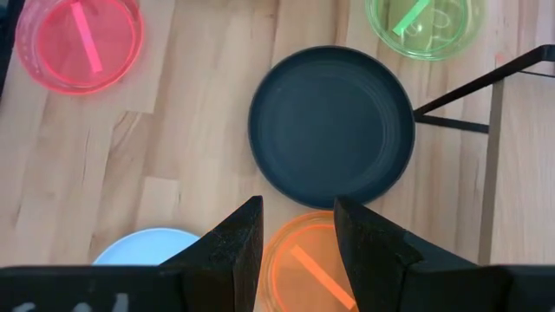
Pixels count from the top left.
Q1. gripper has to go left to reach the black plate at 332,120?
A1. no

Q2. What 3D move, in the hand's own frame, puts the fingertips on the green plate at 428,29? Reply in plain English.
A2. 7.7 in to the right, 3.4 in up and 12.5 in forward.

Q3. Is the black plate at 332,120 still farther away than 6 in along the line the tool tip is pointing?
A3. yes

